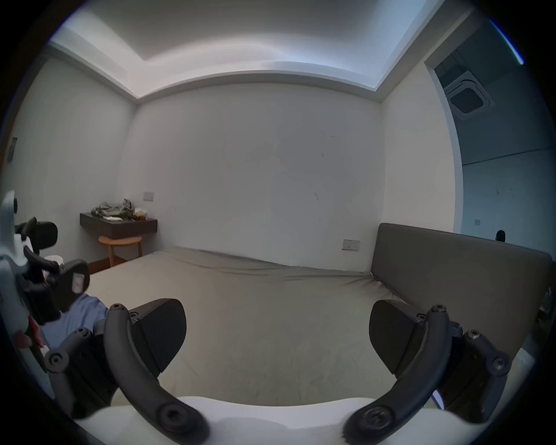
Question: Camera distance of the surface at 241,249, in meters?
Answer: 1.469 m.

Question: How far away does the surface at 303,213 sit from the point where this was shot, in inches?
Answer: 56.1 in.

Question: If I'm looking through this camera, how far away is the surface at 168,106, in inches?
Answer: 54.7 in.

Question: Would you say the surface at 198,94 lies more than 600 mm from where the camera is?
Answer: Yes.

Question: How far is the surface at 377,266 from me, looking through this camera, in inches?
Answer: 49.6 in.

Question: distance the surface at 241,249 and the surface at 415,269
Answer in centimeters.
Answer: 140.2 cm.

